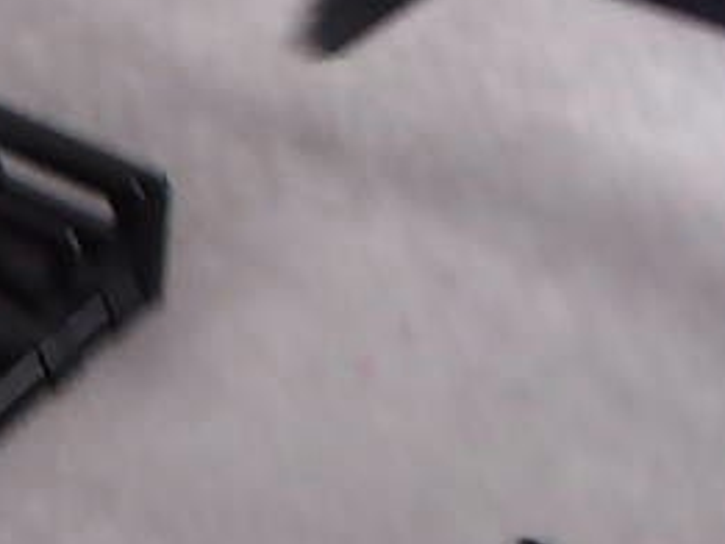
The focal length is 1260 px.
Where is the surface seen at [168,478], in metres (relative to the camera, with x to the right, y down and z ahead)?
(-0.086, 0.092, 0.550)

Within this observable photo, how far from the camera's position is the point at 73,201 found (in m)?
0.661

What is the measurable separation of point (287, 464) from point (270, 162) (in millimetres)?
240

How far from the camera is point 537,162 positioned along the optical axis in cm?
78.9

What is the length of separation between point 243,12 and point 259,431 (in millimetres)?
400

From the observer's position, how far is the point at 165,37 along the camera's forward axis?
0.848m

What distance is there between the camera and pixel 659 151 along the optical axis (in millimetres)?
817

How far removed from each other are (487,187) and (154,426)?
28.0 centimetres

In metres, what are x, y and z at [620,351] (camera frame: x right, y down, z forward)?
(0.131, 0.041, 0.664)

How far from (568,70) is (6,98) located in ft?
1.228

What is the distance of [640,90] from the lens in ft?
2.864

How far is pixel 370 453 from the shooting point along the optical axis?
579mm

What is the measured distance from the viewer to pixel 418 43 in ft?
2.902

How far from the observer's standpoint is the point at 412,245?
2.320 feet

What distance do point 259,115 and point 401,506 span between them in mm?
317

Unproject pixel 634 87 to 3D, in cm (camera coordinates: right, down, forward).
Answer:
(17.8, -12.2, 87.5)

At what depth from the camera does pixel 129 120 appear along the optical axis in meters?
0.765
